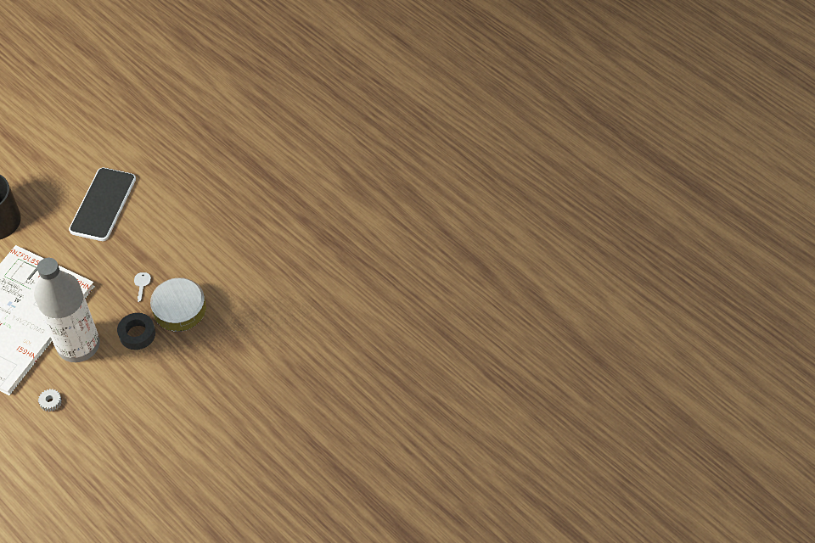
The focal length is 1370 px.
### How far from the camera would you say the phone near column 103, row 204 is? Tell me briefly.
Roughly 2.30 m.

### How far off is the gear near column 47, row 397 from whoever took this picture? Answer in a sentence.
The camera is 2.10 m from the gear near column 47, row 397.

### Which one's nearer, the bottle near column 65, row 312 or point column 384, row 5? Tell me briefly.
Closer: the bottle near column 65, row 312

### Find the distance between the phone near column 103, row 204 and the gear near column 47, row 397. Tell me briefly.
Close to 0.37 m.

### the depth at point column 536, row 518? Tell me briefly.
About 1.99 m from the camera.

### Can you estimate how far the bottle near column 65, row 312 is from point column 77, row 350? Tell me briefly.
Around 0.11 m, point to point.

